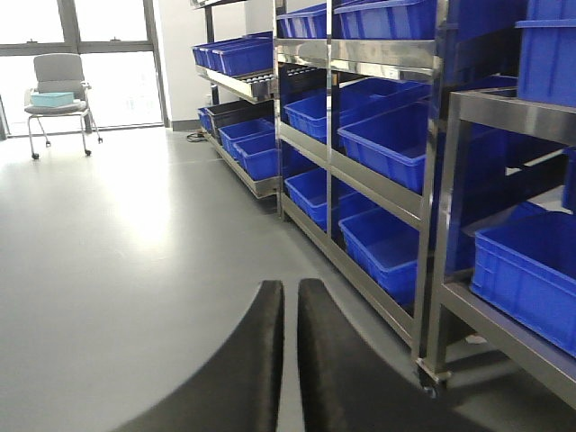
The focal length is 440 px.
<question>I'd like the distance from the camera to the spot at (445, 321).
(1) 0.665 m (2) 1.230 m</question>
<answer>(2)</answer>
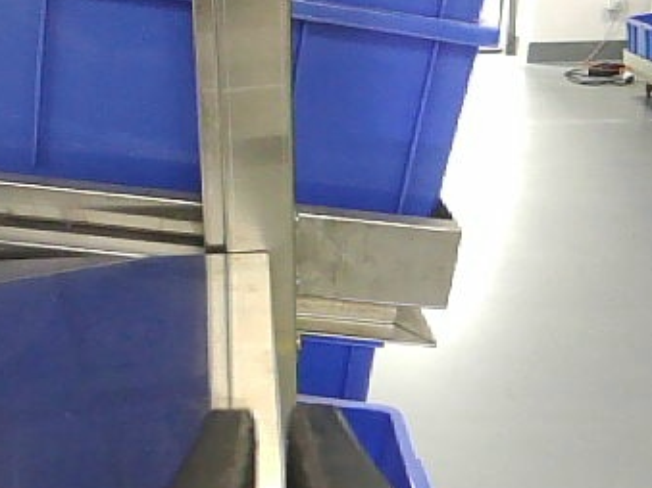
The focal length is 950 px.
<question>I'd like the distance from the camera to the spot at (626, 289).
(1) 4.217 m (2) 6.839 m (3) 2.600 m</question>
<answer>(3)</answer>
